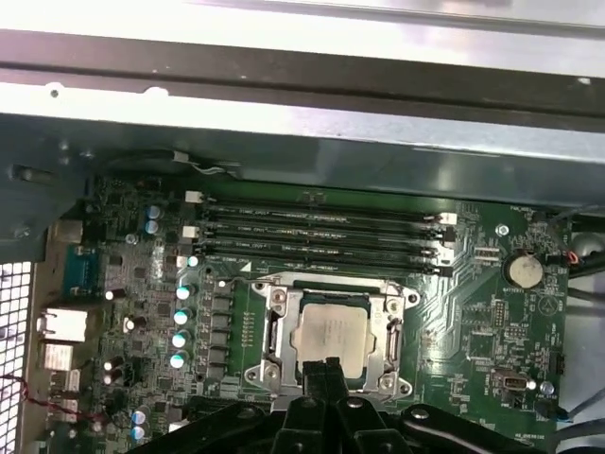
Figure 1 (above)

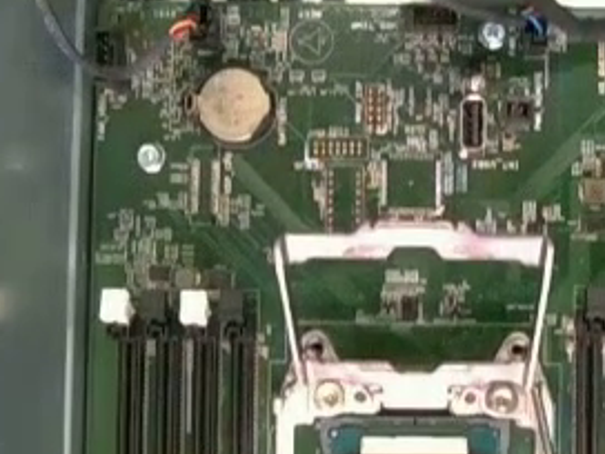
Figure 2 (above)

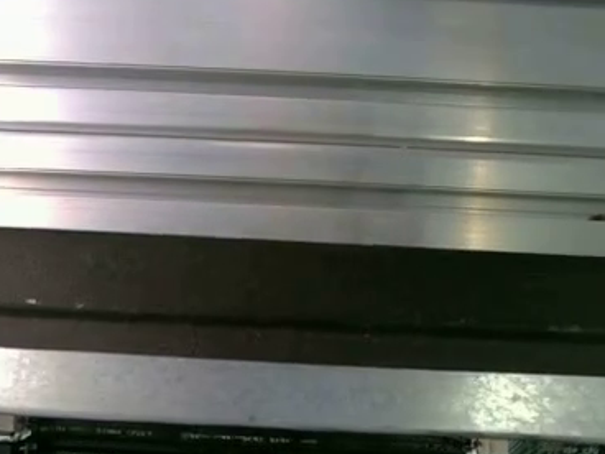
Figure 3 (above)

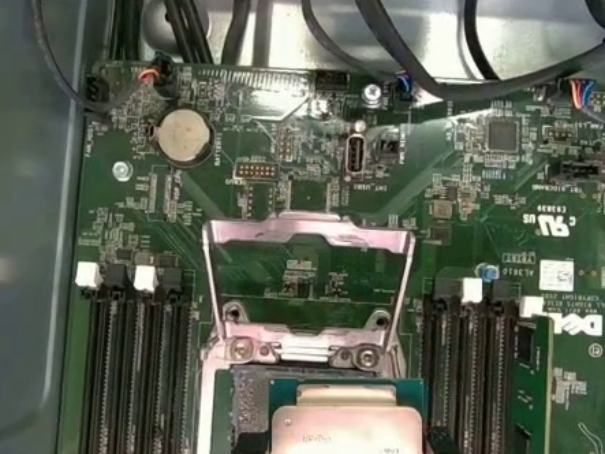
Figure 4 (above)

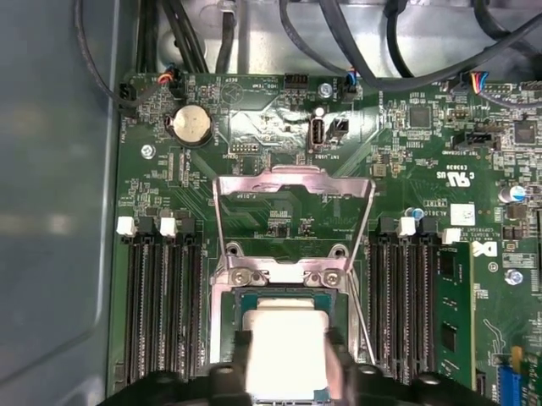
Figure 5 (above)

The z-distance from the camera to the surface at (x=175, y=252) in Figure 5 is 17.2 cm.
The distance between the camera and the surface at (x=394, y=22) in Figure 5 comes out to 19.3 cm.
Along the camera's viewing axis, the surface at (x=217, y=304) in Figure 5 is 17.1 cm out.
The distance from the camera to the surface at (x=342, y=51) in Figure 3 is 25.2 cm.
